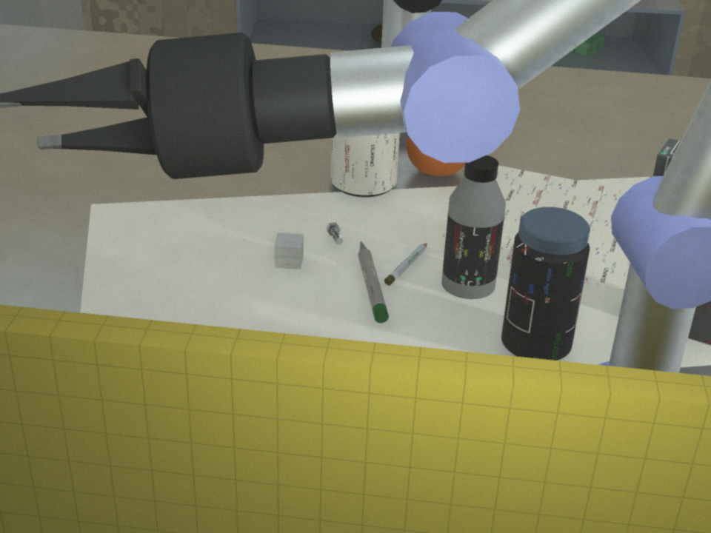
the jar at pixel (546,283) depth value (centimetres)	84.5
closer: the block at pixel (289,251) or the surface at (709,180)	surface at (709,180)
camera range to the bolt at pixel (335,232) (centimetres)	105.1
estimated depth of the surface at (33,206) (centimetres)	109.5
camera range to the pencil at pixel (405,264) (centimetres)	100.9
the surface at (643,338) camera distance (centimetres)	75.9
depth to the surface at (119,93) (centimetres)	58.7
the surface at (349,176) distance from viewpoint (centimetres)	112.2
